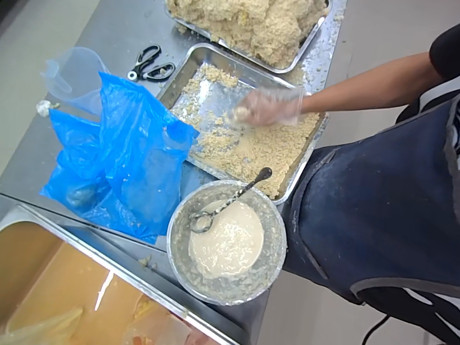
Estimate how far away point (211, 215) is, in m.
0.458
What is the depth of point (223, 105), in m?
0.507
